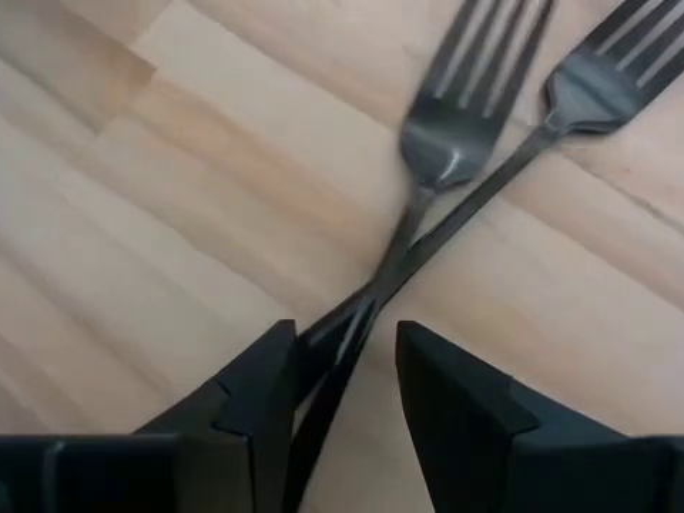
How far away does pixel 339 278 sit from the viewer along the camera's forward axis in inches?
4.47

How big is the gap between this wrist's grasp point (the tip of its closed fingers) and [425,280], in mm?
23

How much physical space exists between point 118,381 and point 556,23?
0.494 feet

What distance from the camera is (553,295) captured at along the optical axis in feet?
0.379

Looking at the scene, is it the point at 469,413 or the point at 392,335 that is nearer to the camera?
the point at 469,413

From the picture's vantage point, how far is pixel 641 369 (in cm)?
11.2

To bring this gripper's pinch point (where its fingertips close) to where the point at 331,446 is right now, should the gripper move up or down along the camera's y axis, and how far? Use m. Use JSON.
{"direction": "down", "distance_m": 0.024}

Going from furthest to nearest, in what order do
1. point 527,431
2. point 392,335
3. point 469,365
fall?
1. point 392,335
2. point 469,365
3. point 527,431

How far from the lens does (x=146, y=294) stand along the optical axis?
110mm

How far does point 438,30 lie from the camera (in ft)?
0.433

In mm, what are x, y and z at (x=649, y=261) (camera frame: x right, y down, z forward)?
(76, 1, 119)

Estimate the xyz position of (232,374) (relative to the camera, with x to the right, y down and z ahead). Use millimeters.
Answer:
(-18, 19, 73)

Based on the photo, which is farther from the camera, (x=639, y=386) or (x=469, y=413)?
(x=639, y=386)

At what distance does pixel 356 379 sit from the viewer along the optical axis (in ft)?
0.353

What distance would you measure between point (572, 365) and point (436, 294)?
0.035m

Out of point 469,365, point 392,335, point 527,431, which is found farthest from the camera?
point 392,335

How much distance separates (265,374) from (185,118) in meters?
0.079

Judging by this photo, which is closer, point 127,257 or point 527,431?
point 527,431

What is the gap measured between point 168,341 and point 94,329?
19mm

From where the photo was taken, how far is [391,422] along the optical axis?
4.17 inches

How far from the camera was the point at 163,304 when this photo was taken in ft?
0.359

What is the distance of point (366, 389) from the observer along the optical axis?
10.7cm

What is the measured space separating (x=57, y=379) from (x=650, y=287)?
0.474ft

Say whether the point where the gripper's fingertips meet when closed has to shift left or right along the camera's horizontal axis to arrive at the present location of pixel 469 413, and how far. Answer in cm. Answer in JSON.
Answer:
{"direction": "right", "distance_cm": 1.7}

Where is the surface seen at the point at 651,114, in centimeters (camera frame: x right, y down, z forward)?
(8.2, -3.8, 12.9)

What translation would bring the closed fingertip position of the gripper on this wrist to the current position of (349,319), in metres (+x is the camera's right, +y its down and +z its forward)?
(-0.001, -0.005, -0.001)
